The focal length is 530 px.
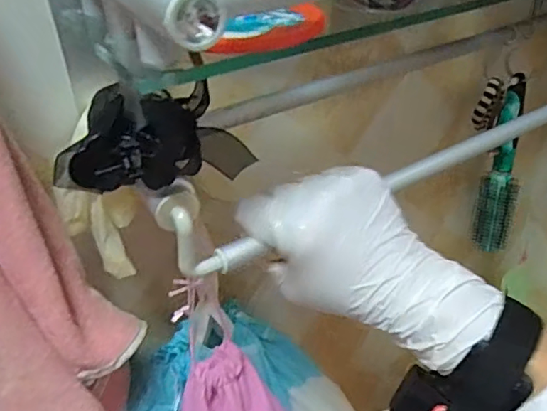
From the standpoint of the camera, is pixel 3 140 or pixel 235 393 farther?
pixel 235 393

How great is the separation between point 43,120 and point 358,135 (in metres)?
0.259

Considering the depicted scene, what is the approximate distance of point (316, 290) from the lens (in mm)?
296

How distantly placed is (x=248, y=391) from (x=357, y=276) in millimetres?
161

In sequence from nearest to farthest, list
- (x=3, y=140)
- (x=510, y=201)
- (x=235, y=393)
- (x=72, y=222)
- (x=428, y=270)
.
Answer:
(x=3, y=140) → (x=428, y=270) → (x=72, y=222) → (x=235, y=393) → (x=510, y=201)

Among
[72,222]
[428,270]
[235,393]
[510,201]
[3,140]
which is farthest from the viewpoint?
[510,201]

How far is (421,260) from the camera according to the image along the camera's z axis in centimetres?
29.7

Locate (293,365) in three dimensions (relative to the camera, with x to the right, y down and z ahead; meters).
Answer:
(0.019, 0.138, 0.470)

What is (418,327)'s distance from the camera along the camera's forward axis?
28.3 cm

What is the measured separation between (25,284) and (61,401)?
6.8 cm

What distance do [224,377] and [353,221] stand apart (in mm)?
163

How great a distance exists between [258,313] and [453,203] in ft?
0.911

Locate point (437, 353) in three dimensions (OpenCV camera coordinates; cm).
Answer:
(8.8, 7.8, 27.8)

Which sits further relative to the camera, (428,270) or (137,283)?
(137,283)

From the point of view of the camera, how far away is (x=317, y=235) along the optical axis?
0.283 metres

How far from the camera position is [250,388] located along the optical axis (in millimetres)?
401

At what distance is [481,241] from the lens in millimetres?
614

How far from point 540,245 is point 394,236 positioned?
0.550 meters

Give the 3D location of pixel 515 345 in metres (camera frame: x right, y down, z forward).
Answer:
(0.125, 0.073, 0.265)

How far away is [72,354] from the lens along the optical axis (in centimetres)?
31.0

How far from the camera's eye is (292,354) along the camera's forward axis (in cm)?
47.0

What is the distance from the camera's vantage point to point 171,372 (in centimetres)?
41.0

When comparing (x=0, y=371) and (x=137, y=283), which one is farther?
(x=137, y=283)
